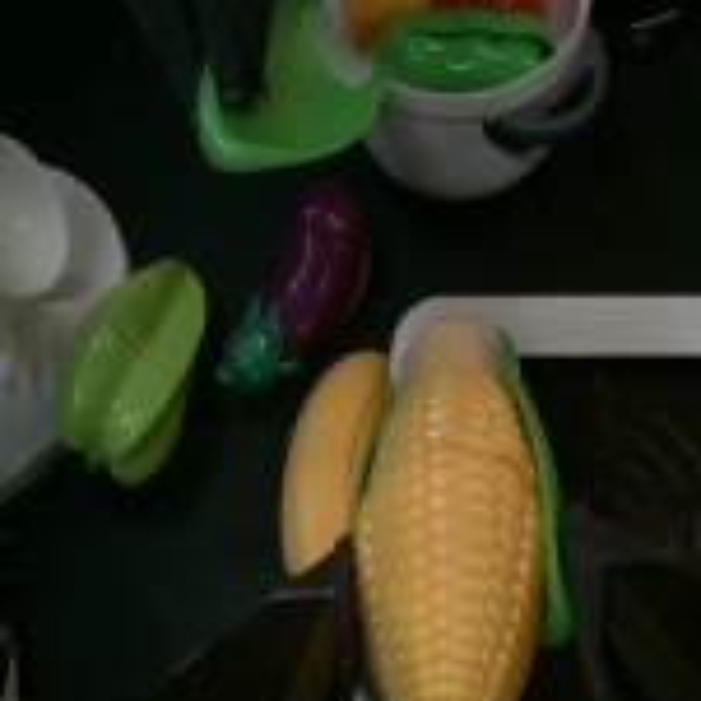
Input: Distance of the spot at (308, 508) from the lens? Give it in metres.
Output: Roughly 0.244 metres.
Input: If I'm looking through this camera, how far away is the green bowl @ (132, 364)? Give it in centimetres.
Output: Roughly 27.5 centimetres.
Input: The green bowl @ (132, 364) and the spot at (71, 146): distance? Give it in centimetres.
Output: Roughly 14.0 centimetres.
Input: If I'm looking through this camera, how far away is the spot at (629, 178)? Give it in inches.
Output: Roughly 12.7 inches.
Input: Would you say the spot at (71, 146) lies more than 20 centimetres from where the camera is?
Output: Yes.
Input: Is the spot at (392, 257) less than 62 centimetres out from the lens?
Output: Yes.
